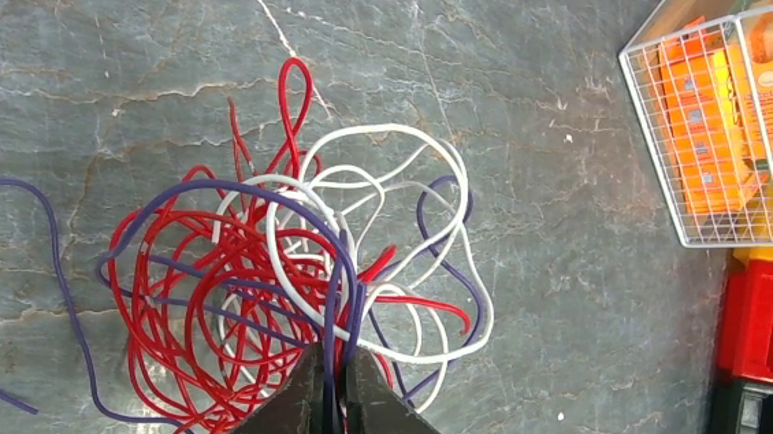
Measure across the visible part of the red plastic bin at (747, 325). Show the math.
Real span: about 11.4 cm
Edge pixels: (745, 269), (745, 378)
Span in the image = 378 - 269 = 109 px
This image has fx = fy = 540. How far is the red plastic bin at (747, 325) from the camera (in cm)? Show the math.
Distance from the camera = focal length * real span / span in the image = 540 * 11.4 / 109 = 56.5 cm
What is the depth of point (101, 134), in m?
0.203
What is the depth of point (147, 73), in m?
0.212
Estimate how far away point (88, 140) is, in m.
0.201
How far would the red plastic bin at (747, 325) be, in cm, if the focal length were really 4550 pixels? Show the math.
Distance from the camera = focal length * real span / span in the image = 4550 * 11.4 / 109 = 475.9 cm
